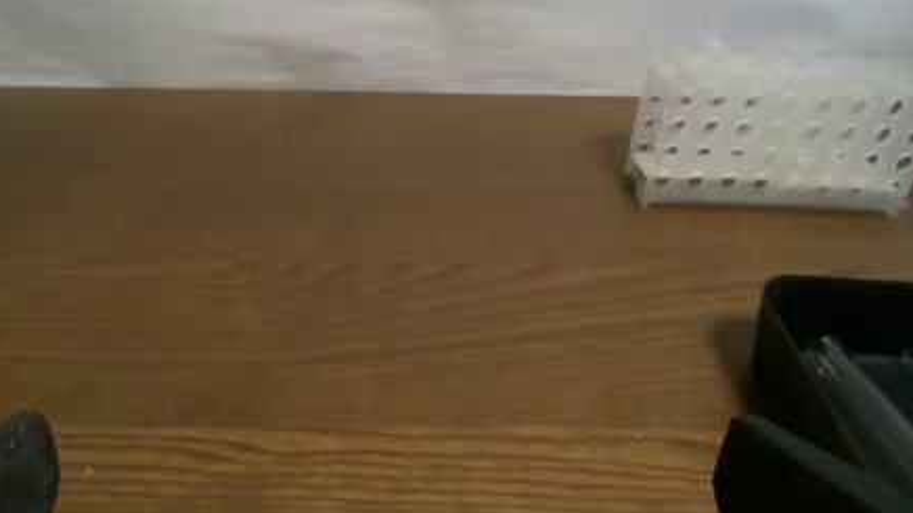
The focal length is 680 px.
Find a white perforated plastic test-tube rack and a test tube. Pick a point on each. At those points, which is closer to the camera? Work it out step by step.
White perforated plastic test-tube rack: at (803, 132), depth ≈ 44.3 cm
Test tube: at (867, 411), depth ≈ 30.7 cm
Comparison: 30.7 < 44.3
Closer to the camera: test tube
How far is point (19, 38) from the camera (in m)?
0.61
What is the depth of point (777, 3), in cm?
58.2
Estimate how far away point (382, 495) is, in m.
0.28
